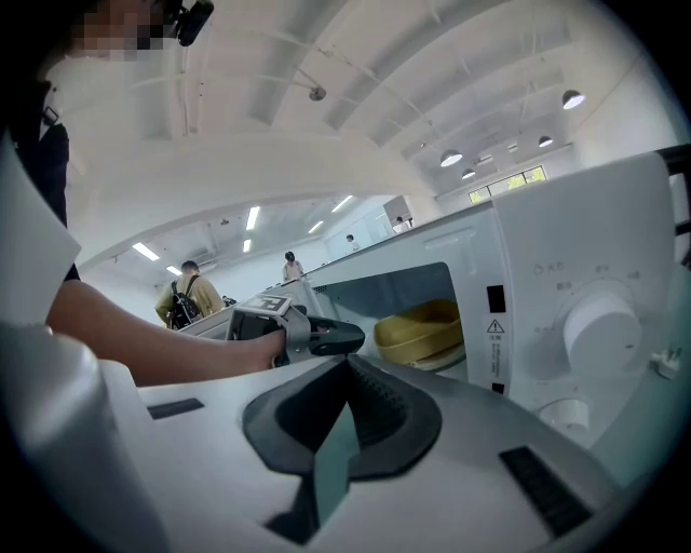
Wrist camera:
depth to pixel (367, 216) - 5.6 meters
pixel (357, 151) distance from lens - 3.2 meters
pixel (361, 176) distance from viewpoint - 3.1 meters
